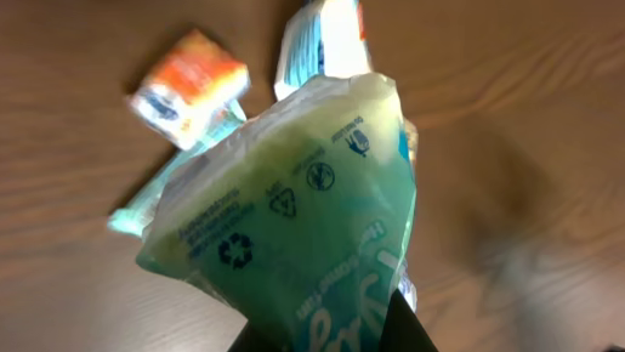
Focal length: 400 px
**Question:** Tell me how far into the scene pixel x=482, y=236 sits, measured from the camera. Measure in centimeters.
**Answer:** Roughly 45.0 centimeters.

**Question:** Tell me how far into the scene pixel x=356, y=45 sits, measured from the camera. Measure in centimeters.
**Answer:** Roughly 26.8 centimeters.

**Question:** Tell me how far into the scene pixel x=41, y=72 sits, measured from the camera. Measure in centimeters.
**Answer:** Roughly 27.0 centimeters.

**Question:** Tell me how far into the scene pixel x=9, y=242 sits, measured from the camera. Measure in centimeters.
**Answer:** Roughly 26.5 centimeters.

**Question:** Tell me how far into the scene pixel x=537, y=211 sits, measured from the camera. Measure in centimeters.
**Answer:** Roughly 49.2 centimeters.

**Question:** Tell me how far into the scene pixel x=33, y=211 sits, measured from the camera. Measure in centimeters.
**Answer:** Roughly 27.0 centimeters.

